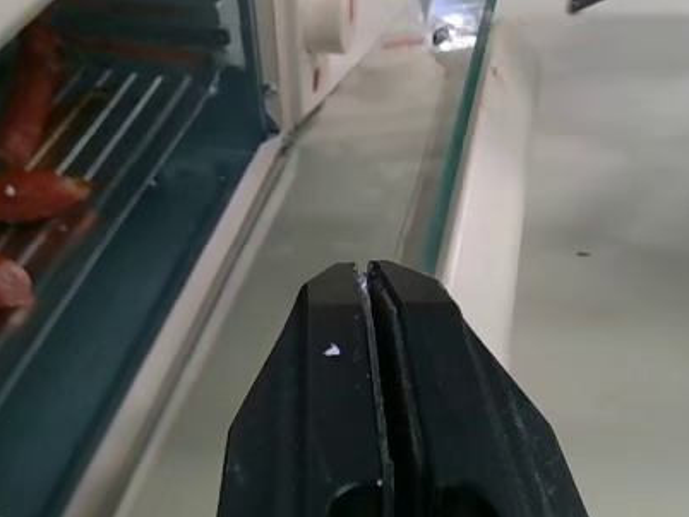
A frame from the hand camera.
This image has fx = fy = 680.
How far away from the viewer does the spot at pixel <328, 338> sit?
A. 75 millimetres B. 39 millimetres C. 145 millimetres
A.

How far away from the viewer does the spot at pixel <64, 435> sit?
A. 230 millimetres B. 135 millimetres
A.

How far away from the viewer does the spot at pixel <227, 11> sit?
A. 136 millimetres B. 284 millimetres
B.

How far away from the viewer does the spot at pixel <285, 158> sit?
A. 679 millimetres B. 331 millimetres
B.

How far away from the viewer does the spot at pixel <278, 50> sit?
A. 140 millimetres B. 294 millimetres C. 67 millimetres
B.

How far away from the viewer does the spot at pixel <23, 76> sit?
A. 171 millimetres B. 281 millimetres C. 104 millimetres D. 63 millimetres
B.

